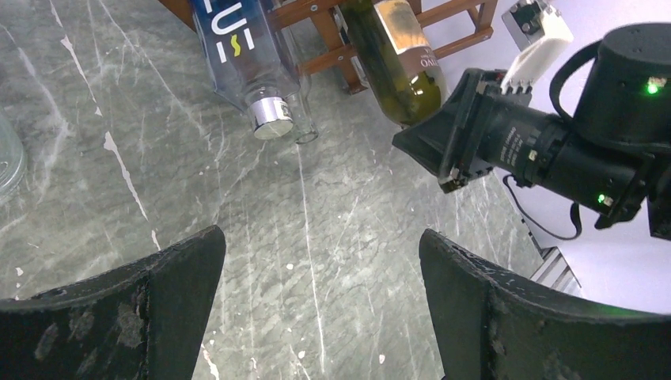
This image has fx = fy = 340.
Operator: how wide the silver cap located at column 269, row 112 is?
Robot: 0.031 m
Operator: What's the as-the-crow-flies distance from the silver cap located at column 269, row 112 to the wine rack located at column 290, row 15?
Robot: 0.133 m
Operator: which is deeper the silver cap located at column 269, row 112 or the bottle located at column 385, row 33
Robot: the bottle
